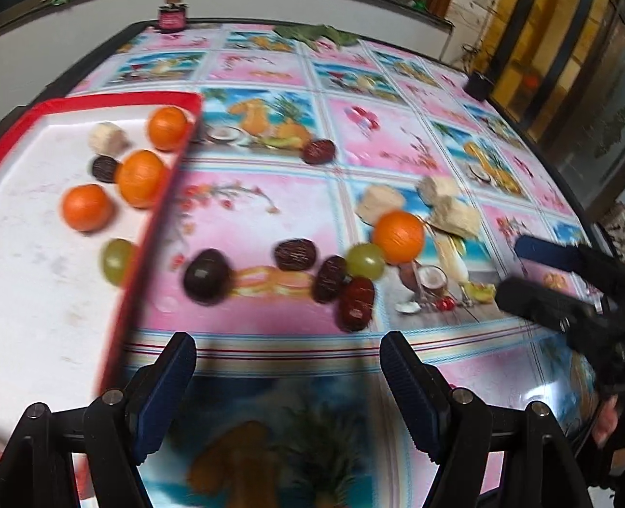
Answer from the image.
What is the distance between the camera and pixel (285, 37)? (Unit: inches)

18.0 in

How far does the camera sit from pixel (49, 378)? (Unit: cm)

9.9 cm

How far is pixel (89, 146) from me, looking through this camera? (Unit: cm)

19.6 cm

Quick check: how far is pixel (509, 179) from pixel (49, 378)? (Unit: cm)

49.0 cm

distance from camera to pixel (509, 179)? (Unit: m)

0.327 m

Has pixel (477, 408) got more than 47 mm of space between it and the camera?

Yes

